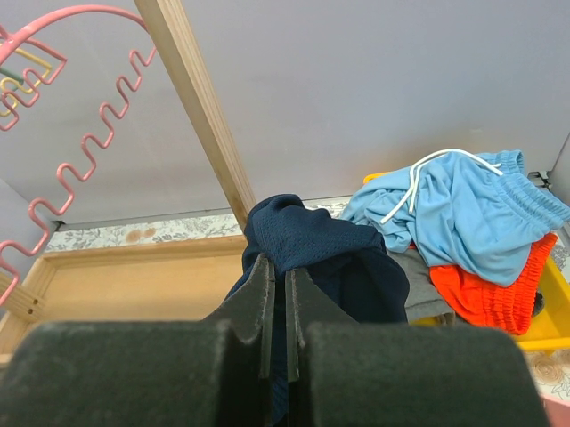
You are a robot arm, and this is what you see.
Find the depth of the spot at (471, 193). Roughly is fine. The z-distance from the camera to the spot at (471, 193) is 55 cm.
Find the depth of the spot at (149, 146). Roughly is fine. The z-distance from the camera to the spot at (149, 146) is 72 cm.
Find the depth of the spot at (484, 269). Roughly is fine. The z-distance from the camera to the spot at (484, 269) is 51 cm.
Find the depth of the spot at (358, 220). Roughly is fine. The z-distance from the camera to the spot at (358, 220) is 63 cm.
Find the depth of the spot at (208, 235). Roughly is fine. The z-distance from the camera to the spot at (208, 235) is 78 cm.
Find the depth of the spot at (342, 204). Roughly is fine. The z-distance from the camera to the spot at (342, 204) is 77 cm.
